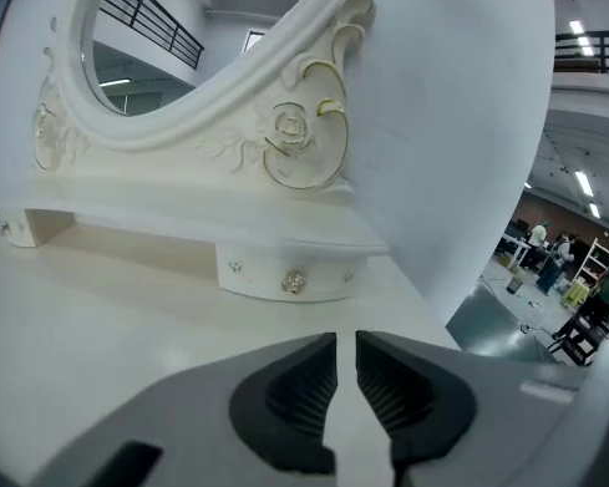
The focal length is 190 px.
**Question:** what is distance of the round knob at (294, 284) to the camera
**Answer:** 20.6 cm from the camera.

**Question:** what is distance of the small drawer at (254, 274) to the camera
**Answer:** 20.2 cm from the camera.

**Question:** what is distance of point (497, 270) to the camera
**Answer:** 280.8 cm from the camera.

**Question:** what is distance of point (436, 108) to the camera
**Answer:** 25.7 cm from the camera.

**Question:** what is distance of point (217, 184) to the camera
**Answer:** 27.1 cm from the camera.

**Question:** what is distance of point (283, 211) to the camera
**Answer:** 23.8 cm from the camera.

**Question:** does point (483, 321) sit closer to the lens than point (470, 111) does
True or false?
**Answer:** false

